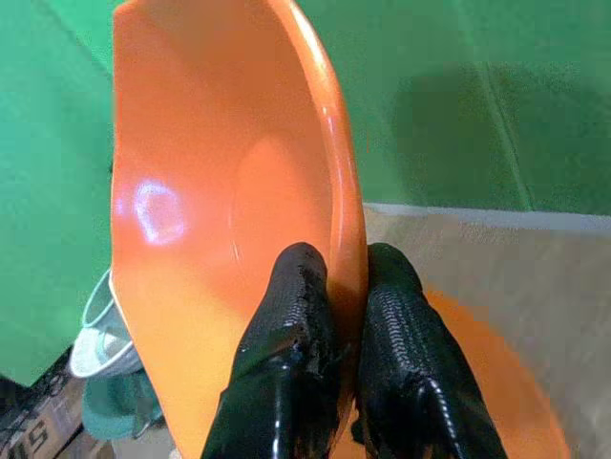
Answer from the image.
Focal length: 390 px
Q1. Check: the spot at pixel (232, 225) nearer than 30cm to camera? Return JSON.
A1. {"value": true}

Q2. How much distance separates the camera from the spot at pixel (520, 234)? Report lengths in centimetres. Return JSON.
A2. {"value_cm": 28.6}

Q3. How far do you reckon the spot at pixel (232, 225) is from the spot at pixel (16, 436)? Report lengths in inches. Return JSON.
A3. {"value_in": 41.6}

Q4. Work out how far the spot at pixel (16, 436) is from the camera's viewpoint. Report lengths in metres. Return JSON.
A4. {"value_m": 0.896}

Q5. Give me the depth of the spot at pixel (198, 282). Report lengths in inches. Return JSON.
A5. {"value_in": 8.4}

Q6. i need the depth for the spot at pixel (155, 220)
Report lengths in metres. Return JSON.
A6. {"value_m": 0.219}

